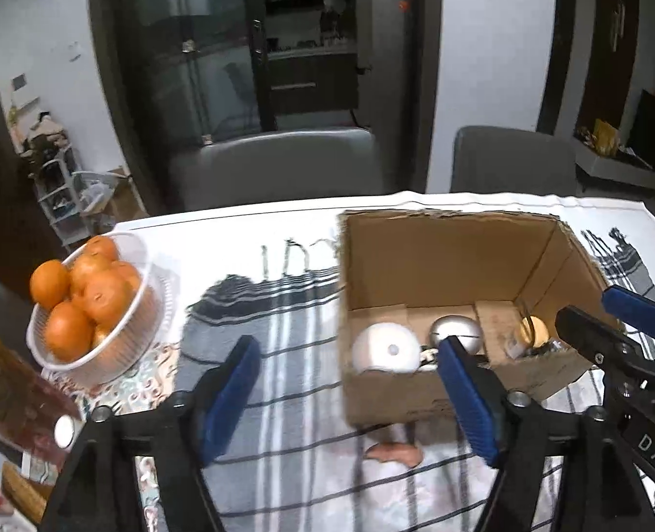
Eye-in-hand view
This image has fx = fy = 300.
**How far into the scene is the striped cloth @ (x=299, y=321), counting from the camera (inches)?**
14.2 inches from the camera.

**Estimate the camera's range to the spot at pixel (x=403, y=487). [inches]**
It's roughly 8.5 inches from the lens.

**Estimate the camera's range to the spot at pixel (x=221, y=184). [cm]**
Maybe 54.4 centimetres.

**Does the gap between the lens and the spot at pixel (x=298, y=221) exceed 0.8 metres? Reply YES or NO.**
NO

